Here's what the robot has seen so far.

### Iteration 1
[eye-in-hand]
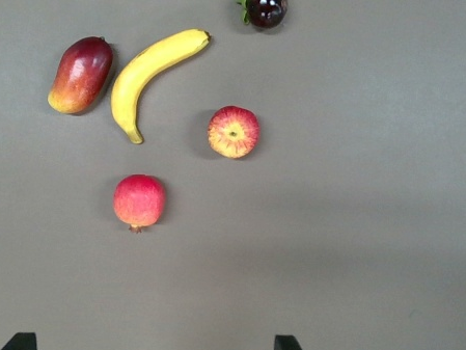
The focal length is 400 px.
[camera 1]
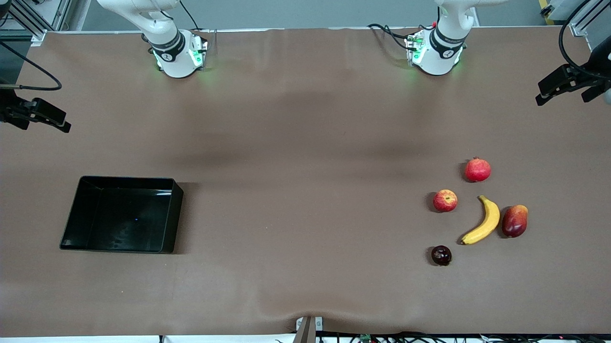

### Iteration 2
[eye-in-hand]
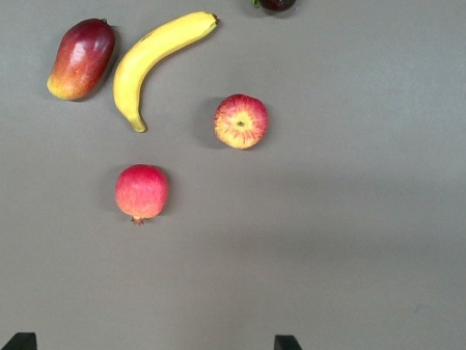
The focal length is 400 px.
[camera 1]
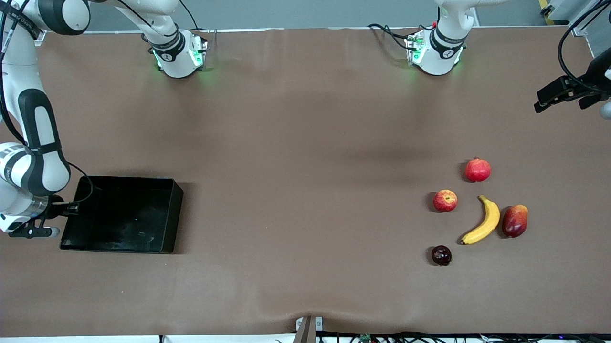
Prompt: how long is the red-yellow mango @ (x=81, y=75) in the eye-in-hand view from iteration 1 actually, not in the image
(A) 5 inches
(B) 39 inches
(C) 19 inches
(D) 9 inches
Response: (A)

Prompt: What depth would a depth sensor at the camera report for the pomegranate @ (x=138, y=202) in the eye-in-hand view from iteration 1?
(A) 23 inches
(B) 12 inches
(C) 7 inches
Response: (A)

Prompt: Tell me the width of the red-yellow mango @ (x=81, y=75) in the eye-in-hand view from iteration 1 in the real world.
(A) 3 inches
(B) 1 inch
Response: (A)

